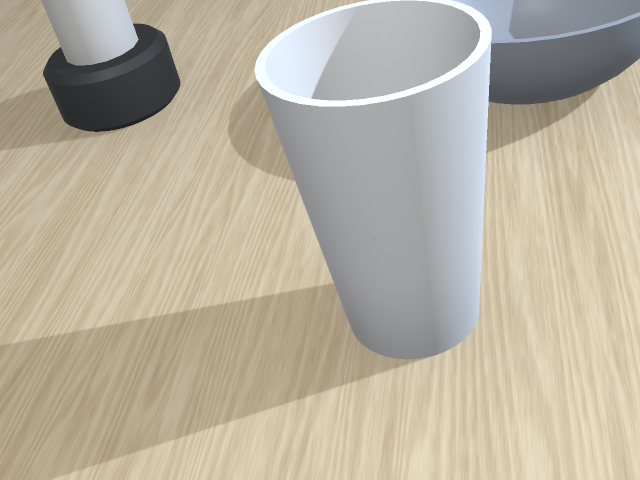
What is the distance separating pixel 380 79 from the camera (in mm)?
251

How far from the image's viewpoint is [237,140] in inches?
15.62

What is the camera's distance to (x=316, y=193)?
0.724ft

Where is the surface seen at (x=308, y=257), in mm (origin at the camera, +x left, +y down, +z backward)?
(5, 7, -312)

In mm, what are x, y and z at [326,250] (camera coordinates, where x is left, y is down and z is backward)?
(-2, 3, -242)

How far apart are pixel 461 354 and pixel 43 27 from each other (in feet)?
1.510

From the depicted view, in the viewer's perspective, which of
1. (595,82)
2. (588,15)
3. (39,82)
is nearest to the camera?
(595,82)

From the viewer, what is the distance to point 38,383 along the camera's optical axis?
0.285 metres

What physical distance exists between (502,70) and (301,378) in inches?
6.15

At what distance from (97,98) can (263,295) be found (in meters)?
0.179

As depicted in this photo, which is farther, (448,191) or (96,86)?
(96,86)

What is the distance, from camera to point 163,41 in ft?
1.424

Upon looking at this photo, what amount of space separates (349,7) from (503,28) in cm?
20.8

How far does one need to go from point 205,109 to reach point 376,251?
9.13 inches

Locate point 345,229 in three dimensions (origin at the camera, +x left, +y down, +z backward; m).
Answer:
(-0.007, -0.003, -0.224)

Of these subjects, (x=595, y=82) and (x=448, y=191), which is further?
(x=595, y=82)

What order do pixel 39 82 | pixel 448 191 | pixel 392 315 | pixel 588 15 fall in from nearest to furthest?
pixel 448 191 → pixel 392 315 → pixel 588 15 → pixel 39 82

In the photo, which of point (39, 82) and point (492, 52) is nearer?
point (492, 52)

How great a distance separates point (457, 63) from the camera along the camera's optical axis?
0.765 feet

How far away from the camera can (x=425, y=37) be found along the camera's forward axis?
0.782 ft

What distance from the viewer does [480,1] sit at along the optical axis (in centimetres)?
42.4

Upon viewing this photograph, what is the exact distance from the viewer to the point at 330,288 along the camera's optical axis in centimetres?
29.5

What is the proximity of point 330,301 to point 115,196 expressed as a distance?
0.464ft
